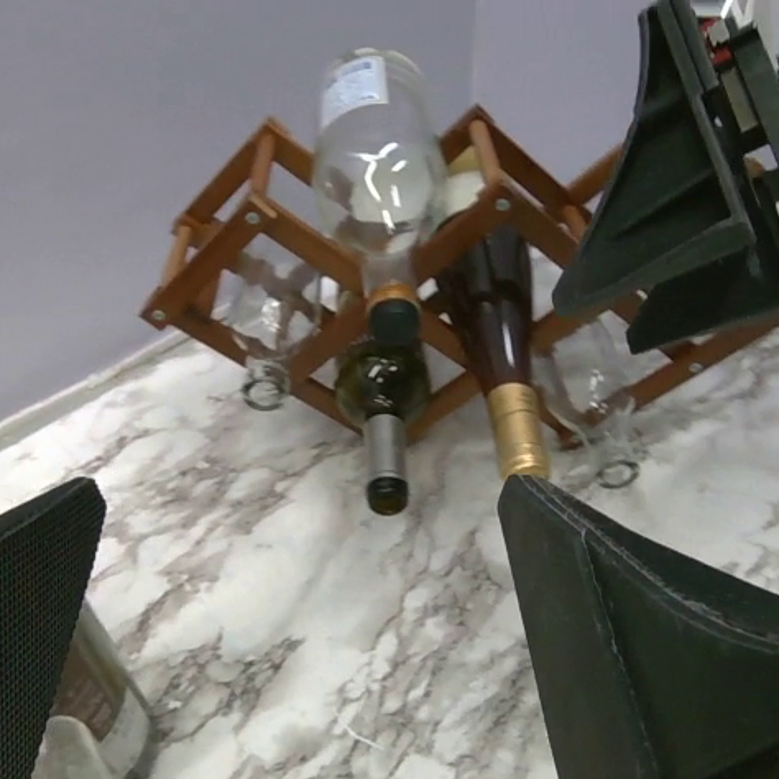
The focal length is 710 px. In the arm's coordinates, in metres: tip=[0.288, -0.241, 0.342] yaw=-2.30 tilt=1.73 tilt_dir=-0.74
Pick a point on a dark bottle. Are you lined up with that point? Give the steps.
Dark bottle: at (485, 280)
Spot straight below the gripper: below the image
Gap right in the image ~ 0.104 m
Gap up in the image ~ 0.323 m
Image right, in the arm's axes = (cos(yaw), sin(yaw)) = (cos(-2.30), sin(-2.30)) = (-0.666, -0.746)
Image up, in the arm's axes = (-sin(yaw), cos(yaw)) = (0.746, -0.666)
Move = gap right * image right + gap up * image up = 0.104 * (-0.666, -0.746) + 0.323 * (0.746, -0.666) = (0.172, -0.293) m
New position = tip + move = (0.288, -0.241) + (0.172, -0.293) = (0.460, -0.534) m
Distance to move = sqrt(0.172**2 + (-0.293)**2) = 0.340 m
Lined up (within 0.02 m)? 0.340 >= 0.02, so no
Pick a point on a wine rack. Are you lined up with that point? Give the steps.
Wine rack: at (510, 196)
Spot straight below the gripper: below the image
Gap right in the image ~ 0.112 m
Gap up in the image ~ 0.308 m
Image right, in the arm's axes = (cos(yaw), sin(yaw)) = (cos(-2.30), sin(-2.30)) = (-0.666, -0.746)
Image up, in the arm's axes = (-sin(yaw), cos(yaw)) = (0.746, -0.666)
Move = gap right * image right + gap up * image up = 0.112 * (-0.666, -0.746) + 0.308 * (0.746, -0.666) = (0.155, -0.289) m
New position = tip + move = (0.288, -0.241) + (0.155, -0.289) = (0.443, -0.530) m
Distance to move = sqrt(0.155**2 + (-0.289)**2) = 0.328 m
Lined up (within 0.02 m)? 0.328 >= 0.02, so no
